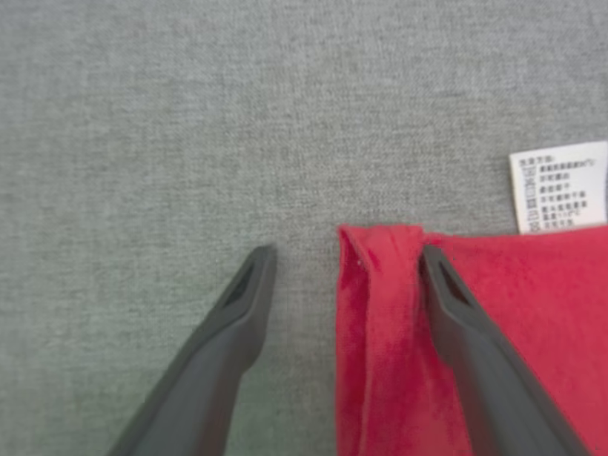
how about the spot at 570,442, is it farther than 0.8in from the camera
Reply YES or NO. YES
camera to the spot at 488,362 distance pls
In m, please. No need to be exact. 0.06
